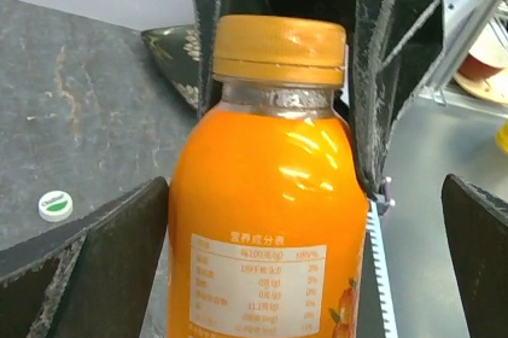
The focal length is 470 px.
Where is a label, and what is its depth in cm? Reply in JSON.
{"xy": [250, 291], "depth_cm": 12.6}
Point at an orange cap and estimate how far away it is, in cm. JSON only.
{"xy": [261, 48], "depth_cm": 12.9}
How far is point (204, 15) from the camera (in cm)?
16.3
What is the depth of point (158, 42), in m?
0.715
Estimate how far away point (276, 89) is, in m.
0.133
